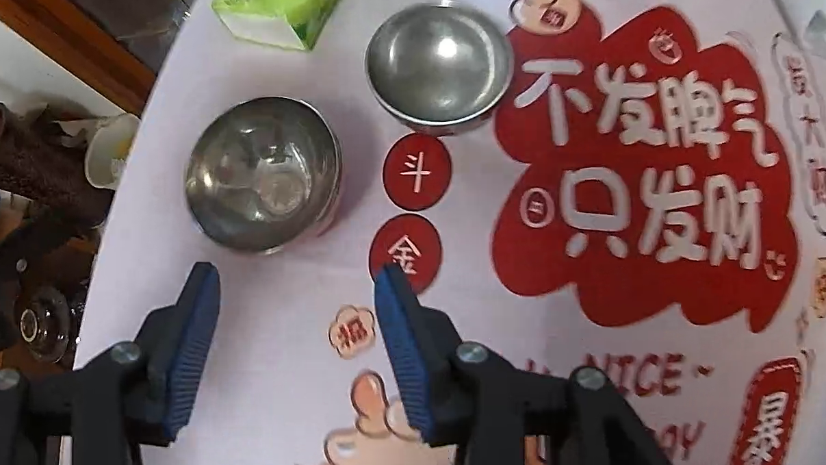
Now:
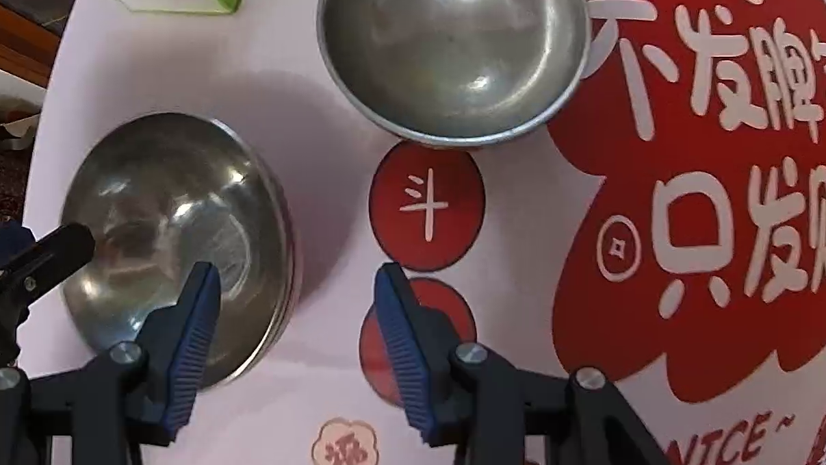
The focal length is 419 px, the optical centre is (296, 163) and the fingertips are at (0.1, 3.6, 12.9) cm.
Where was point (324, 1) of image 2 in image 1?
[369, 49]
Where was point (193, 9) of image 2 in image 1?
[282, 44]
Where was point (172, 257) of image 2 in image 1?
[262, 183]
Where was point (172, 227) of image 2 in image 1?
[264, 165]
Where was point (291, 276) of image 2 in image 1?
[330, 205]
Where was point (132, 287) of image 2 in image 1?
[232, 198]
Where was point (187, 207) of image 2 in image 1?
[276, 154]
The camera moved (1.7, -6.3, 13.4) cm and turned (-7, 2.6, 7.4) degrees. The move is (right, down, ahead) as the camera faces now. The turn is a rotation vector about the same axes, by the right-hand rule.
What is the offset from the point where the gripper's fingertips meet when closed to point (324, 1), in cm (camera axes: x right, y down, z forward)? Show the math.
Same point in image 1: (369, 49)
Lens distortion: small
Without the rotation = (369, 49) rotated by (7, -2.6, -7.4) degrees = (333, -15)
Parallax in y = -15 − 1 = -16 px
Pixels from centre = -15 − 163 = -178 px
Depth = (focal length × move down − pixels from centre × move ahead) / parallax = (419 × (-6.3) − (-178) × 13.4) / (-16) = (-2639.7 − (-2385.2)) / (-16) = -254.5 / (-16) = 15.9 cm
Right of the camera ≈ 1.1 cm
Down from the camera ≈ -6.5 cm
From the fingertips = (right, down, depth) − fingertips = (1.1, -6.5, 15.9) − (0.1, 3.6, 12.9) = (1.0, -10.1, 3.0) cm
Would the fingertips close on that exact spot? no
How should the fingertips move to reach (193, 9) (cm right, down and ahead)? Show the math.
Same point in image 1: (282, 44)
Lens distortion: too large to triangulate
Depth by eye ≈ 25.9 cm
Right of the camera ≈ -6.9 cm
Down from the camera ≈ -10.2 cm
From the fingertips = (right, down, depth) − fingertips = (-6.9, -10.2, 25.9) − (0.1, 3.6, 12.9) = (-7.0, -13.8, 13.0) cm
Would the fingertips close on that exact spot? no
